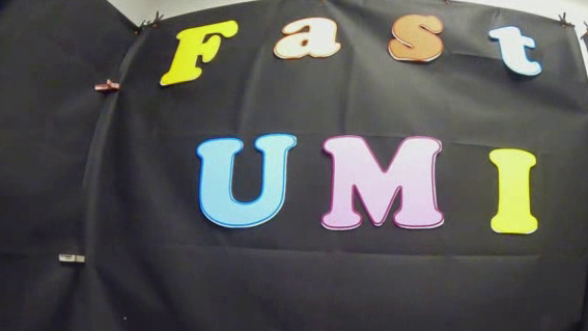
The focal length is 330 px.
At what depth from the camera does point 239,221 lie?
38.31 inches

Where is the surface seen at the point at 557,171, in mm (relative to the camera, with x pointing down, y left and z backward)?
(-12, -802, -806)

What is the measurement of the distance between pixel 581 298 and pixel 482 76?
93.9 cm

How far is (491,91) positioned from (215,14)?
1131 millimetres

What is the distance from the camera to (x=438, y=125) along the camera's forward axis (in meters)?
0.94

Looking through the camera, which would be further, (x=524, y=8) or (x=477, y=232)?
(x=524, y=8)

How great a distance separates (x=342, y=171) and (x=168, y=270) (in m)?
0.66

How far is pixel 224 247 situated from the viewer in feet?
3.16

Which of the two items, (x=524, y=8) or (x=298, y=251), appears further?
(x=524, y=8)

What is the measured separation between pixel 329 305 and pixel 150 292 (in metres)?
0.61

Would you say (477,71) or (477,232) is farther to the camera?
(477,71)

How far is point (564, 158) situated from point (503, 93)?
0.32 metres

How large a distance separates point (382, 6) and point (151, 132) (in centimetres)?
95.7

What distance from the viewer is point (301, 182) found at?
3.180 feet

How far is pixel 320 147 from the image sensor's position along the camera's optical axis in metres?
0.99

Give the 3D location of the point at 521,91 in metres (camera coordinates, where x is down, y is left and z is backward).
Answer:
(-0.327, -0.723, -0.918)

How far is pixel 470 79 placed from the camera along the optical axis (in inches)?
38.03

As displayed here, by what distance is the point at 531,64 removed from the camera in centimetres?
92.2

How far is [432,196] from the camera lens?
0.88 m

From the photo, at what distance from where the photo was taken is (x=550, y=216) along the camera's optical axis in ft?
2.55

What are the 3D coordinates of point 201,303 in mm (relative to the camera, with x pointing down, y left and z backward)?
(454, 322, -937)
